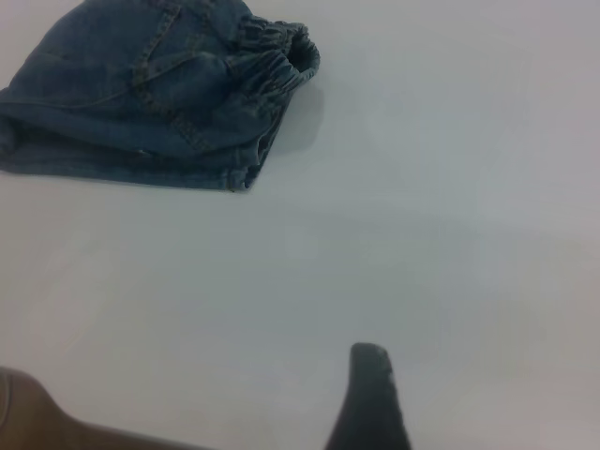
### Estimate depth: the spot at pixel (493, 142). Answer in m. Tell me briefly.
It's roughly 0.484m from the lens.

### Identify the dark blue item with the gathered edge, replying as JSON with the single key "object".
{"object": "denim garment"}

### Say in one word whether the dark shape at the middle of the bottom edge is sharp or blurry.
Blurry

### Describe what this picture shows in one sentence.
A folded blue denim garment lies on a plain white surface, with a blurry dark gripper tip at the bottom edge and a brown object in the lower left corner.

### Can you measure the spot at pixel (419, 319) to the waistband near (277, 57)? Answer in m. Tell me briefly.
Just about 0.218m.

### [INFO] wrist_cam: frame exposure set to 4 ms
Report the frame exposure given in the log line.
4 ms

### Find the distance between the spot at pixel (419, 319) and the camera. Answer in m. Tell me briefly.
Around 0.412m.

